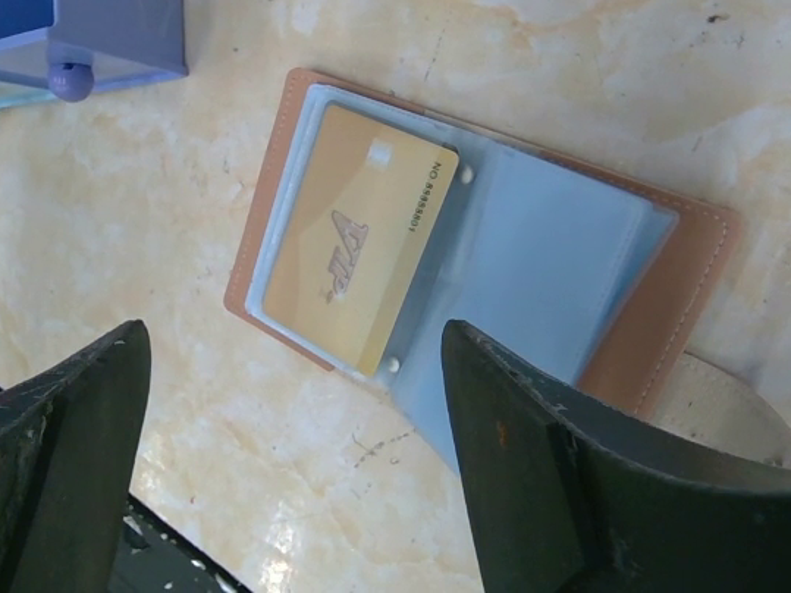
**The brown card holder at x=625, y=373 would fall on which page of a book spread, right or left, if the image is printed mirrored?**
left

**If the right half of the photo were blacked out, could you still see the part of the brown card holder at x=625, y=373?**
no

